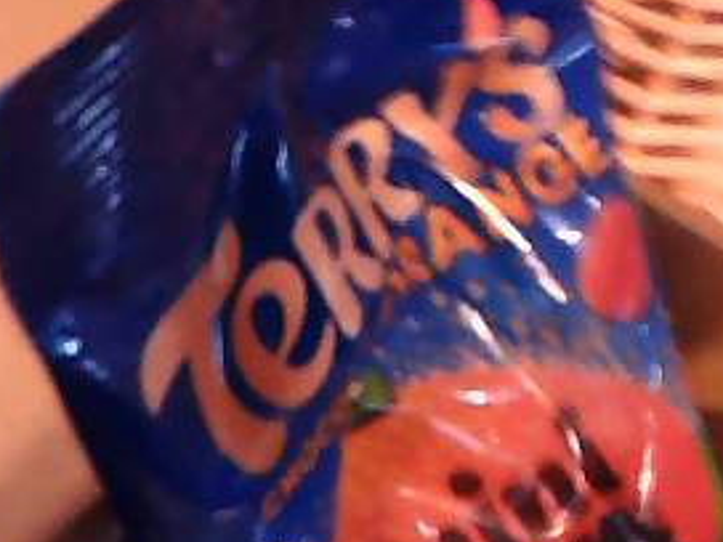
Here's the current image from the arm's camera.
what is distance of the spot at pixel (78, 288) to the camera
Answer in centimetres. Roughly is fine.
approx. 15cm

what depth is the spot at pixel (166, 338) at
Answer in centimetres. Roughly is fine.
approx. 14cm

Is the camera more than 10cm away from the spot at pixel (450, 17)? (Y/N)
Y

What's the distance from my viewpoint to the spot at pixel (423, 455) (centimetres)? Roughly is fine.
approx. 15cm

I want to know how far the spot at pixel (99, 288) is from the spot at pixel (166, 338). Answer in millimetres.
approx. 11mm

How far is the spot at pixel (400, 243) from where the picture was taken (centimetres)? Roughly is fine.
approx. 15cm

